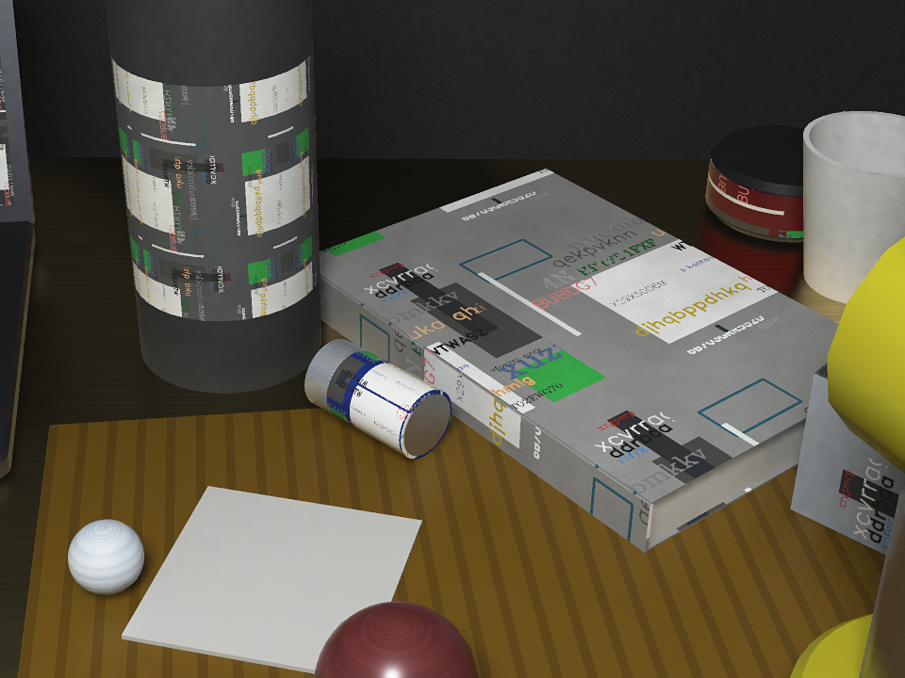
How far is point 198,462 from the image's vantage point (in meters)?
0.692

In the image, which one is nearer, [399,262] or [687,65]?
[399,262]

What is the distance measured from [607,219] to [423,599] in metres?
0.287

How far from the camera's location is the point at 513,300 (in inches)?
30.04

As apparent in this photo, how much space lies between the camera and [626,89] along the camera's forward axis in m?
1.099

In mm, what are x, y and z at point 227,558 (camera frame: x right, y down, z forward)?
(-91, 89, 635)

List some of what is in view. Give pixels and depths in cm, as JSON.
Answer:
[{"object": "tile", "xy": [271, 577], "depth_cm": 62.6}, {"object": "ball", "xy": [106, 556], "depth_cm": 60.1}]

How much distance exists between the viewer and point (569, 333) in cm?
73.9

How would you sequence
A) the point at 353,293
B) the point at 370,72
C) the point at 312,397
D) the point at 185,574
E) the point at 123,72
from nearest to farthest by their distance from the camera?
the point at 185,574 < the point at 123,72 < the point at 312,397 < the point at 353,293 < the point at 370,72

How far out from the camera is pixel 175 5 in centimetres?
63.5

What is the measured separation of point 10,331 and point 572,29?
480 millimetres

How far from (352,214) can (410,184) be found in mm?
50

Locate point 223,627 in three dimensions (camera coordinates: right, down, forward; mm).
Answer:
(-87, 110, 602)

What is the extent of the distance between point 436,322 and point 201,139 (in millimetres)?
147

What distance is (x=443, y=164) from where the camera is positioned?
3.099 ft

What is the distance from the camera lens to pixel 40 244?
2.797 ft

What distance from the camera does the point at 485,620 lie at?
2.005ft

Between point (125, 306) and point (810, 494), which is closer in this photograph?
point (810, 494)
